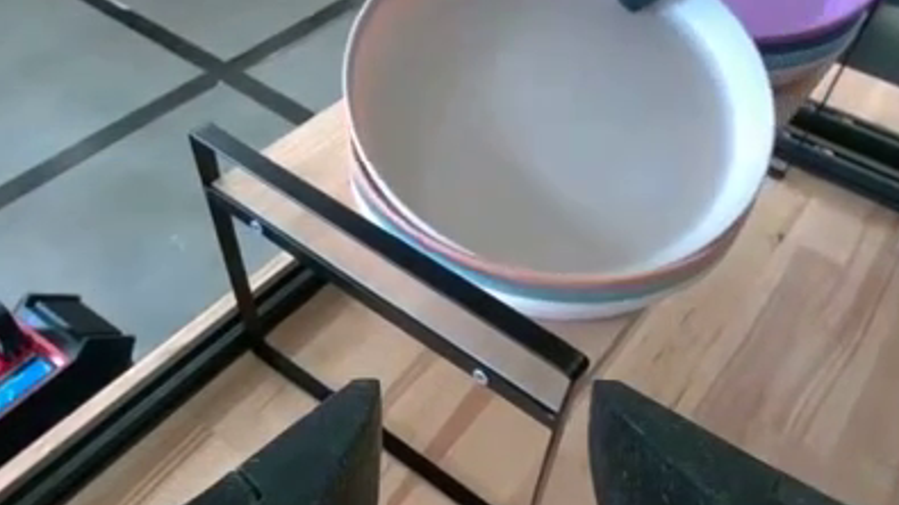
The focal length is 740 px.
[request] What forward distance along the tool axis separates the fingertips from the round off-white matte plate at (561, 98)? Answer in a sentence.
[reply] In the pointing direction, the distance still to close between the jaws and the round off-white matte plate at (561, 98) is 25.6 cm.
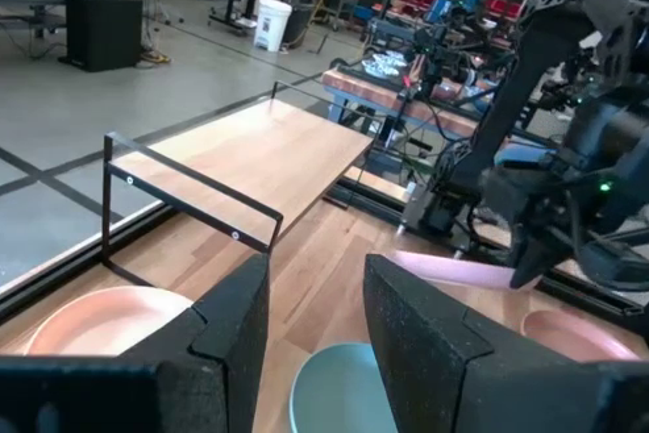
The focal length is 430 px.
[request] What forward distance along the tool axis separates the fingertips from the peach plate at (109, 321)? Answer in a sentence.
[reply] In the pointing direction, the distance still to close between the jaws and the peach plate at (109, 321) is 28.5 cm.
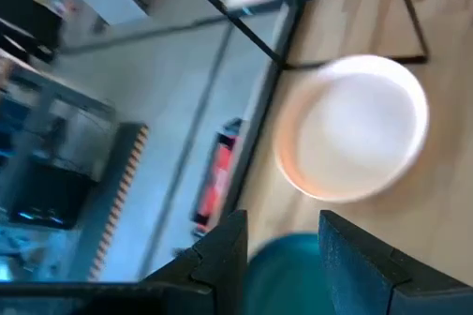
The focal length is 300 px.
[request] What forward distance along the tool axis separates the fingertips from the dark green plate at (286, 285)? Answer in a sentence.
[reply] In the pointing direction, the distance still to close between the jaws and the dark green plate at (286, 285) is 20.2 cm.
